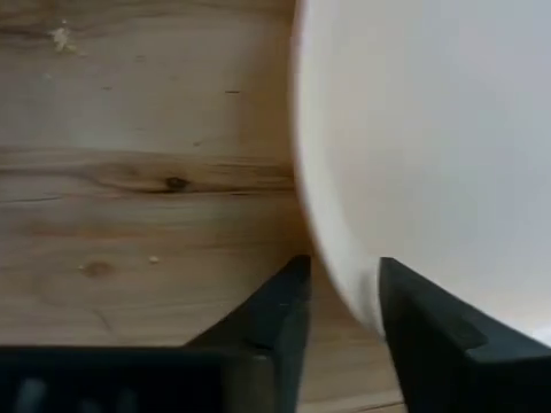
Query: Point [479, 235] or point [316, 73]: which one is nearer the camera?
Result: point [316, 73]
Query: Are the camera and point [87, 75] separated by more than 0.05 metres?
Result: yep
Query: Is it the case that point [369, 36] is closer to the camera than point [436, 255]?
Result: yep
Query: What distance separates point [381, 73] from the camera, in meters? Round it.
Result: approx. 0.10 metres
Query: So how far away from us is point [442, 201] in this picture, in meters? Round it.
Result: approx. 0.11 metres
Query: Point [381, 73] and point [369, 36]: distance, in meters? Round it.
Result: approx. 0.01 metres
